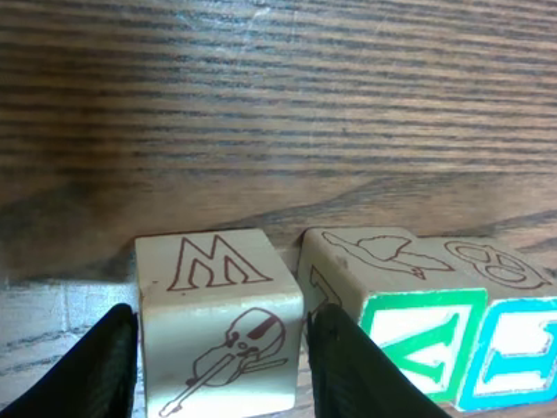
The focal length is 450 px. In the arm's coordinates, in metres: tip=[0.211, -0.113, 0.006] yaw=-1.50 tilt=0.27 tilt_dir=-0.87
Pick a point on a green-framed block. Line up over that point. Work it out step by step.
Green-framed block: at (406, 321)
Where the gripper would land: (215, 328)
Offset right in the image ~ 0.037 m
Offset up in the image ~ 0.004 m
Image right, in the arm's axes = (cos(yaw), sin(yaw)) = (cos(-1.50), sin(-1.50)) = (0.071, -0.997)
Image up, in the arm's axes = (-sin(yaw), cos(yaw)) = (0.997, 0.071)
Move = offset right * image right + offset up * image up = 0.037 * (0.071, -0.997) + 0.004 * (0.997, 0.071) = (0.007, -0.037) m
Goal = tip + move = (0.211, -0.113) + (0.007, -0.037) = (0.218, -0.150) m
Distance to move = sqrt(0.007**2 + (-0.037)**2) = 0.038 m
Lined up already (within 0.02 m)? 0.038 >= 0.02, so no
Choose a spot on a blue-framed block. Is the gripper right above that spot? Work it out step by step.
Blue-framed block: at (532, 334)
Where the gripper would land: (215, 328)
Offset right in the image ~ 0.070 m
Offset up in the image ~ -0.004 m
Image right, in the arm's axes = (cos(yaw), sin(yaw)) = (cos(-1.50), sin(-1.50)) = (0.071, -0.997)
Image up, in the arm's axes = (-sin(yaw), cos(yaw)) = (0.997, 0.071)
Move = offset right * image right + offset up * image up = 0.070 * (0.071, -0.997) + (-0.004) * (0.997, 0.071) = (0.001, -0.070) m
Goal = tip + move = (0.211, -0.113) + (0.001, -0.070) = (0.212, -0.183) m
Distance to move = sqrt(0.001**2 + (-0.070)**2) = 0.070 m
Lined up (within 0.02 m)? 0.070 >= 0.02, so no
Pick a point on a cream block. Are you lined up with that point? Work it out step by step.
Cream block: at (218, 321)
Where the gripper would land: (215, 328)
Offset right in the image ~ -0.002 m
Offset up in the image ~ 0.010 m
Image right, in the arm's axes = (cos(yaw), sin(yaw)) = (cos(-1.50), sin(-1.50)) = (0.071, -0.997)
Image up, in the arm's axes = (-sin(yaw), cos(yaw)) = (0.997, 0.071)
Move = offset right * image right + offset up * image up = -0.002 * (0.071, -0.997) + 0.010 * (0.997, 0.071) = (0.010, 0.003) m
Goal = tip + move = (0.211, -0.113) + (0.010, 0.003) = (0.221, -0.110) m
Distance to move = sqrt(0.010**2 + 0.003**2) = 0.010 m
Lined up (within 0.02 m)? 0.010 < 0.02, so yes
